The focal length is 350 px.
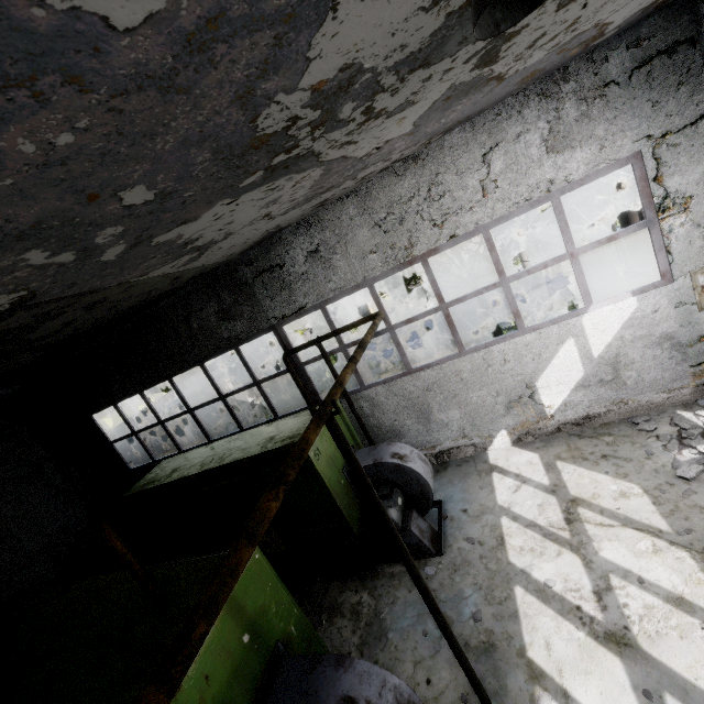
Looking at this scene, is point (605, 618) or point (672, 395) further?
point (672, 395)

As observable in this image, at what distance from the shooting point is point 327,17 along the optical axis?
1.97m

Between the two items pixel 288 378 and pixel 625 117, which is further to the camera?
pixel 288 378

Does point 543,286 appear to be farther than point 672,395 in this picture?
Yes

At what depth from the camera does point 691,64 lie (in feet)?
18.1

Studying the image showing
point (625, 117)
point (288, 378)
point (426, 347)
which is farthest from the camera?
point (288, 378)

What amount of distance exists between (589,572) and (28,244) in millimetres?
7837

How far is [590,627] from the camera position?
4699mm

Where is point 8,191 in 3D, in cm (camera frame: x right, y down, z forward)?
(-202, -94, 207)

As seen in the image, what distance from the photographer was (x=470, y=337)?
663 inches

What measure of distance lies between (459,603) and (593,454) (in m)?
4.04

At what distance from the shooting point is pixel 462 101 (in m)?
5.00

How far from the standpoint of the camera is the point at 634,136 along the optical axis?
19.7ft

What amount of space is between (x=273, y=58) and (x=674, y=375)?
898 cm

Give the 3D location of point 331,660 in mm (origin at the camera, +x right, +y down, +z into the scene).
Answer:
(-224, 3400, 3879)

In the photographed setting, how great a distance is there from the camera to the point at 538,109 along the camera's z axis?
6.16 meters

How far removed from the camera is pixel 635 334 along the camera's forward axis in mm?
7082

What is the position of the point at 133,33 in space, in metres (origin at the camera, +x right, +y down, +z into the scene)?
(-0.92, -1.35, 1.49)

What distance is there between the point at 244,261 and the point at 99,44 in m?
7.21

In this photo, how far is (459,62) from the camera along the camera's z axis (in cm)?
354

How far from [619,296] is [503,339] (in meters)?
2.26

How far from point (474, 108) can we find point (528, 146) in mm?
1395

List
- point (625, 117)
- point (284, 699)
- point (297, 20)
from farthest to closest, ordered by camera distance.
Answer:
point (625, 117) → point (284, 699) → point (297, 20)
